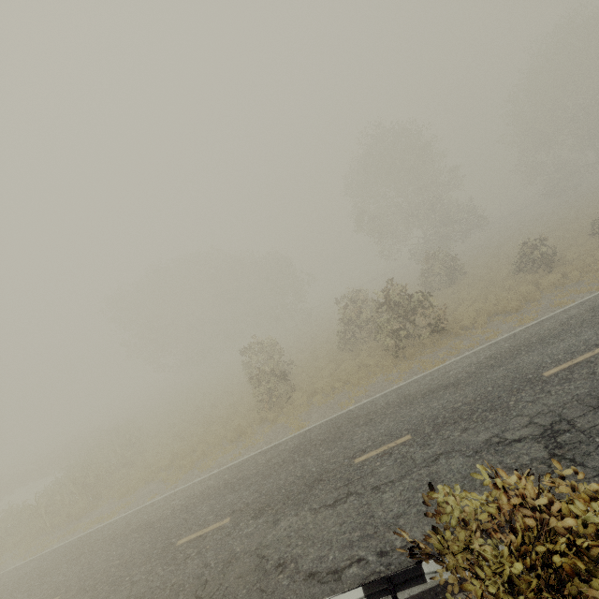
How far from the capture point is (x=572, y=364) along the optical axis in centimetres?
826

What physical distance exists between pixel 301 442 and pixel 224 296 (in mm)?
32228

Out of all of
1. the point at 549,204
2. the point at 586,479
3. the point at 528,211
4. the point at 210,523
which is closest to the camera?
the point at 586,479

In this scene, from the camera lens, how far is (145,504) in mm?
12719

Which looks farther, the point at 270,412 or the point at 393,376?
the point at 270,412

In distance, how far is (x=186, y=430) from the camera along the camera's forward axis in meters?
20.7

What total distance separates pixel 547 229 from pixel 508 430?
27653mm

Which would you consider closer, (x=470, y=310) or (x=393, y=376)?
(x=393, y=376)

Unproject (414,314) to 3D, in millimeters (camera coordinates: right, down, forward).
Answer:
(6227, 788, 16266)

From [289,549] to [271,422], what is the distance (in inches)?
320

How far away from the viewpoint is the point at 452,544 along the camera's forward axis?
3.20 meters

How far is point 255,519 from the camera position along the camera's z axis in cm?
830

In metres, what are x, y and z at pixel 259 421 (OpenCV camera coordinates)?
(-2.10, 6.44, 15.78)

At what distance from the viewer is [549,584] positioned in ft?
10.1

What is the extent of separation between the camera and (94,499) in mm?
16453

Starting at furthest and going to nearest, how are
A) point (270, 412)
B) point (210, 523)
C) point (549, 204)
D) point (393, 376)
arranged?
point (549, 204), point (270, 412), point (393, 376), point (210, 523)

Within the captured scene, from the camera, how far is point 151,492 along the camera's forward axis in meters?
13.9

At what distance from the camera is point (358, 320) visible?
1919cm

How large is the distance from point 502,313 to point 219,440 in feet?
50.7

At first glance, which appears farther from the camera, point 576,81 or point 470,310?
point 576,81

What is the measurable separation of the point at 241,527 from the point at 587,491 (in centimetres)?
816

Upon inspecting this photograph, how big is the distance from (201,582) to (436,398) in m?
8.13

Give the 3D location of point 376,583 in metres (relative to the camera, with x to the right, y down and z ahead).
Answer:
(1.22, 4.48, 4.72)
